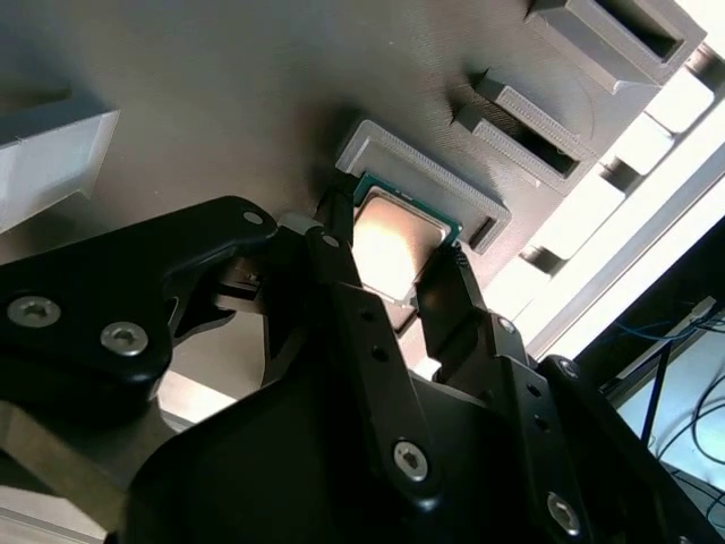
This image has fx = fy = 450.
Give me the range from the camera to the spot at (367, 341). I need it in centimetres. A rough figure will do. 8 cm
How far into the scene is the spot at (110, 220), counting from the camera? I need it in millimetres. 160 mm
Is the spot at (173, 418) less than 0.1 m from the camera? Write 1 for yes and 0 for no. 0
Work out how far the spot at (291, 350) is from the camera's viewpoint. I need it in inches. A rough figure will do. 4 in
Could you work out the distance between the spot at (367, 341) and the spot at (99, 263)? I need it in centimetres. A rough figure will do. 5 cm
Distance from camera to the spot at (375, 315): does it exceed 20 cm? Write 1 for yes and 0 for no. 0
